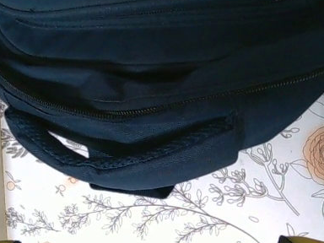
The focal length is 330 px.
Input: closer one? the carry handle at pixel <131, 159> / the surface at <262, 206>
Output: the carry handle at pixel <131, 159>
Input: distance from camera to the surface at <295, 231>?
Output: 22.2 cm
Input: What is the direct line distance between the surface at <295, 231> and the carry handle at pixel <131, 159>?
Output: 12.3 cm
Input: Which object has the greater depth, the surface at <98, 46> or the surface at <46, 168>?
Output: the surface at <46, 168>
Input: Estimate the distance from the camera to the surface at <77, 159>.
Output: 19.4 cm
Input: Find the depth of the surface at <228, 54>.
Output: 18.0 cm
